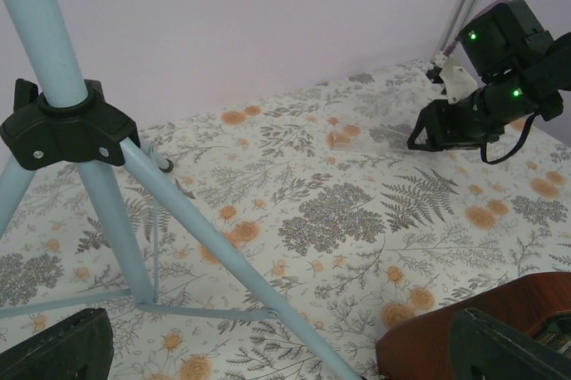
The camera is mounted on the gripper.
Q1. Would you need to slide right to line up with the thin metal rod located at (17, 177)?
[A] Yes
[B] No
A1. B

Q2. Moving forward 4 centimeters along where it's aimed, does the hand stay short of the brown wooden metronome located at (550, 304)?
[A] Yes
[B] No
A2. A

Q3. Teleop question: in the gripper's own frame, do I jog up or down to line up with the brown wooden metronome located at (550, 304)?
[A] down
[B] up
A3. A

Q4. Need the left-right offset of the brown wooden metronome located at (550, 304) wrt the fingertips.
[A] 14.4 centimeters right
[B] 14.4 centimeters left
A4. A

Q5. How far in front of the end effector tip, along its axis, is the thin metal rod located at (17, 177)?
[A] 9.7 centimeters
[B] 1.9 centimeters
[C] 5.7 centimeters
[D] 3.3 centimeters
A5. A

